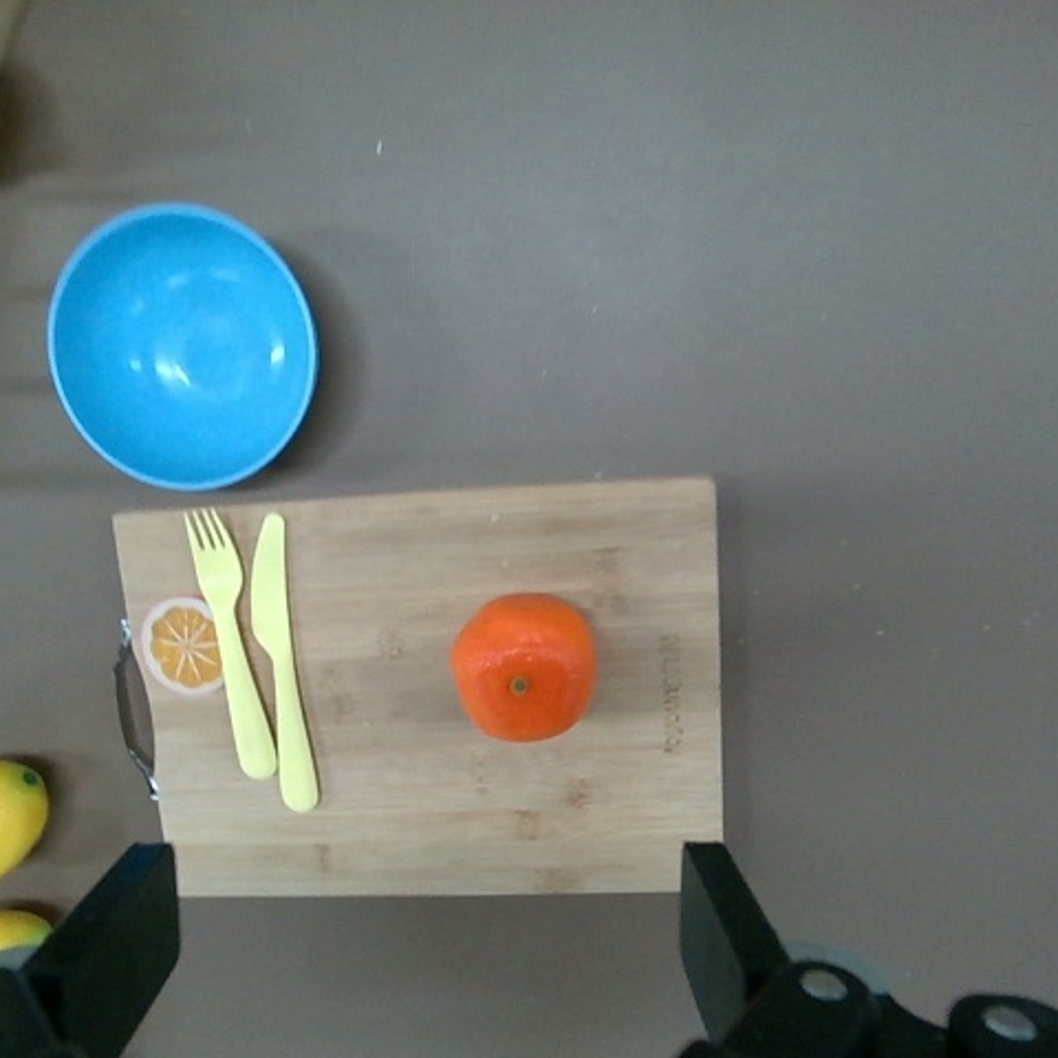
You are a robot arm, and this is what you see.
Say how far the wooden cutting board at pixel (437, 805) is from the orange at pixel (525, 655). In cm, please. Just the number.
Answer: 13.5
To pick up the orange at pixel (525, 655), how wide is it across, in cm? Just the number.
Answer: 7.2
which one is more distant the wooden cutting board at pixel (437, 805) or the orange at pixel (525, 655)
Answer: wooden cutting board
